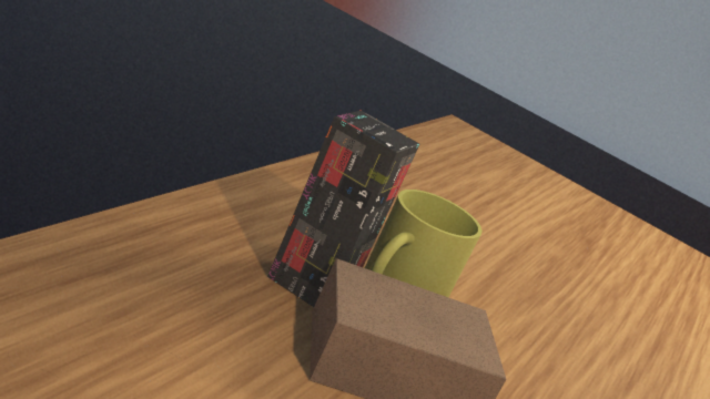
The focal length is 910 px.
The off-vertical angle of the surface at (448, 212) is 0 degrees.
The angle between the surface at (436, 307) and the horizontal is 0 degrees.
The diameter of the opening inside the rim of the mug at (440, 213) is 7.3cm.
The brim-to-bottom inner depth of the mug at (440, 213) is 8.9cm.
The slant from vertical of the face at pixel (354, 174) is 0 degrees.
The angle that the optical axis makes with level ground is 22 degrees.
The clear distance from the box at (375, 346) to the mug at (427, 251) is 0.4cm.
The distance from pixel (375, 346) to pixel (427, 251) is 13.6cm.
